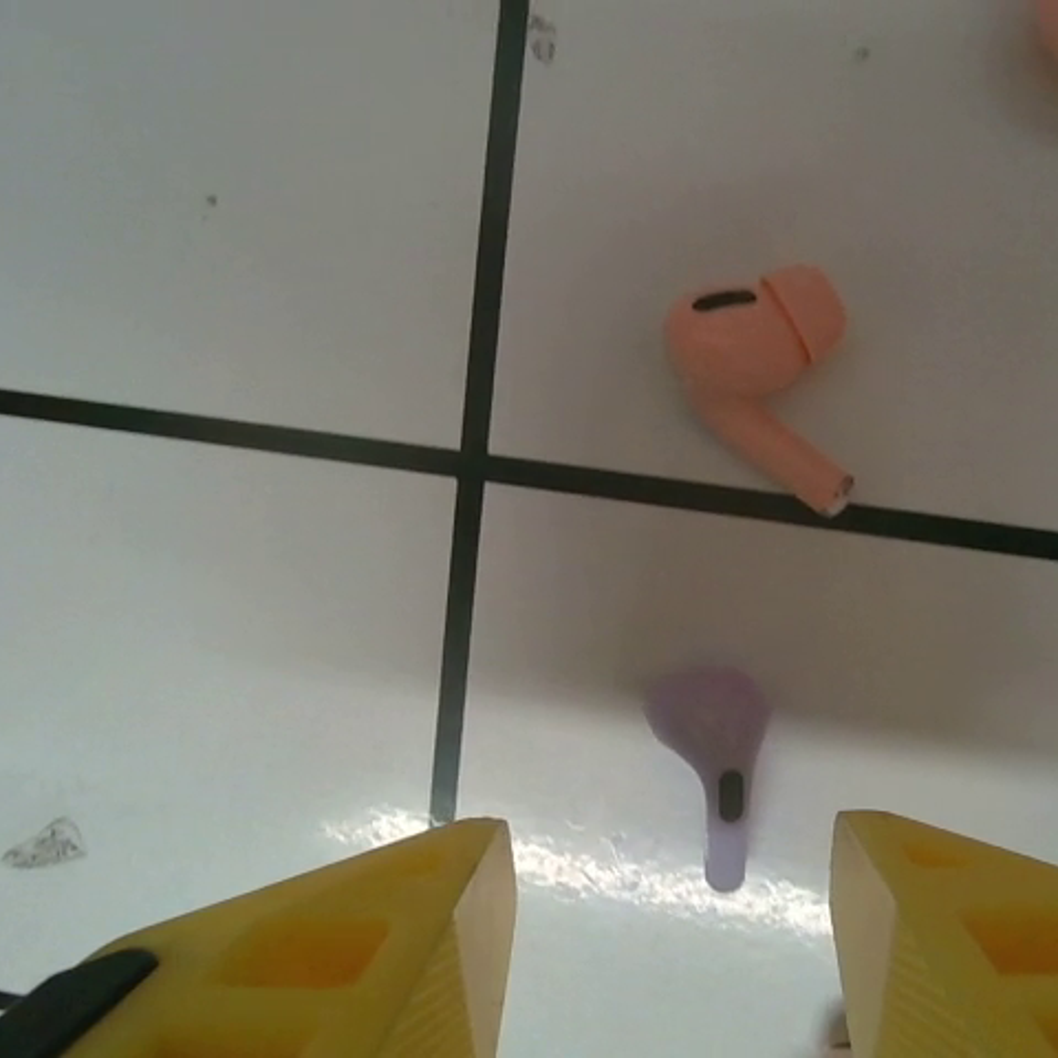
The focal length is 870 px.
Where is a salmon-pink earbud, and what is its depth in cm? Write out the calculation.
Pixel: (759, 375)
Edge pixels: (742, 292), (817, 513)
Apparent size = sqrt((817 - 742)^2 + (513 - 292)^2) = 233 px
True size: about 2.9 cm
Distance from the camera = focal length * true size / apparent size = 870 * 2.9 / 233 = 10.8 cm
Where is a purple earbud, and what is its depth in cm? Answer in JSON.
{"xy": [708, 761], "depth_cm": 12.0}
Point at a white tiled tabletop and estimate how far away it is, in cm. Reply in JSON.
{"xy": [212, 221], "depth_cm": 12.0}
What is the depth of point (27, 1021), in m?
0.057
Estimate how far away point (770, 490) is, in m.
0.116
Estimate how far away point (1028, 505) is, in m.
0.113
